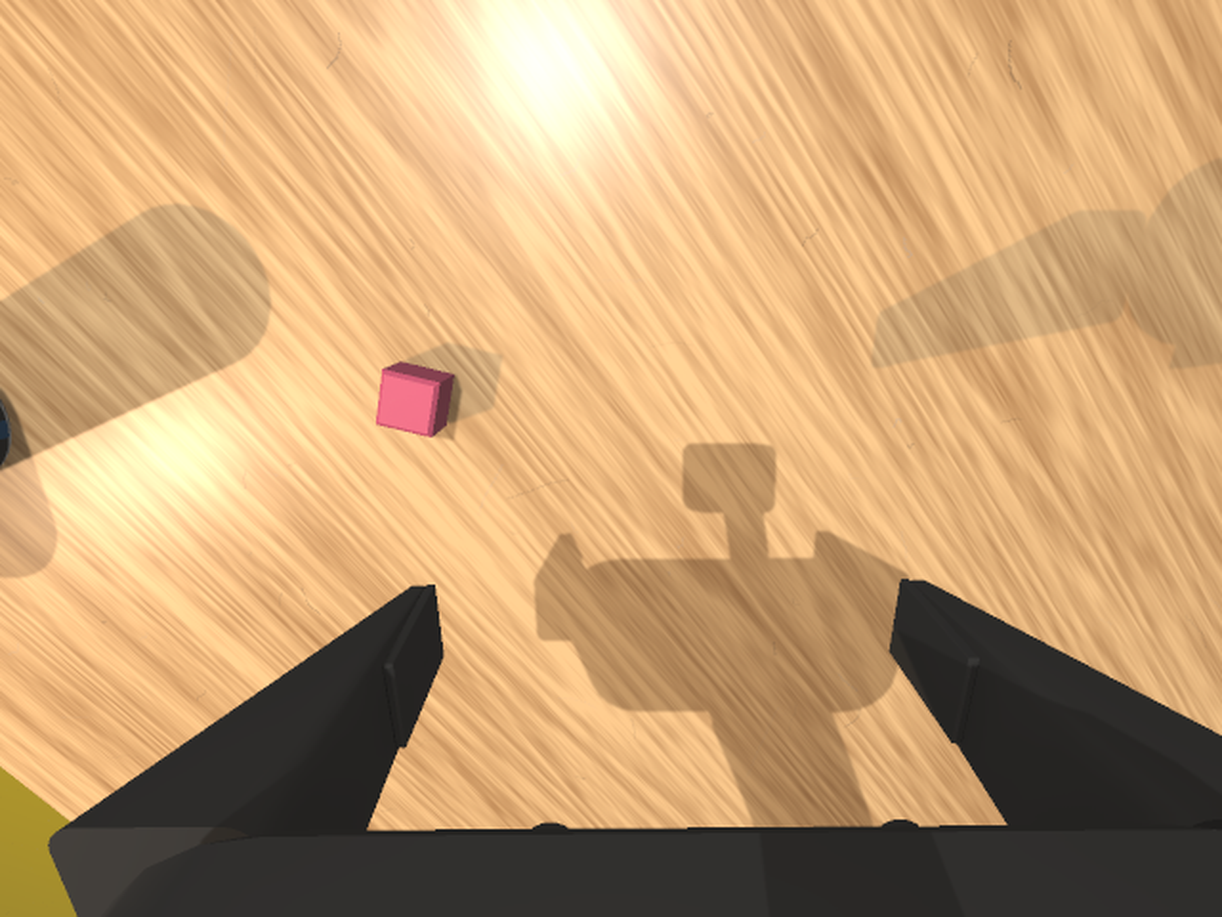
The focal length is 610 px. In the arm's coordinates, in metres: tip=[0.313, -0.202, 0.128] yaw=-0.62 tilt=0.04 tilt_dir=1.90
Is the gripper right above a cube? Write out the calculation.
Cube: pixel (415, 398)
Spot straight below the gripper: (652, 452)
Offset right in the image ≈ -0.086 m
Offset up in the image ≈ 0.027 m
Image right, in the arm's axes = (cos(yaw), sin(yaw)) = (cos(-0.62), sin(-0.62)) = (0.814, -0.581)
Image up, in the arm's axes = (-sin(yaw), cos(yaw)) = (0.581, 0.814)
Move = offset right * image right + offset up * image up = -0.086 * (0.814, -0.581) + 0.027 * (0.581, 0.814) = (-0.054, 0.072) m
New position = tip + move = (0.313, -0.202) + (-0.054, 0.072) = (0.259, -0.130) m
Distance to move = sqrt((-0.054)^2 + 0.072^2) = 0.090 m
Lined up (within 0.02 m)? 0.090 >= 0.02, so no
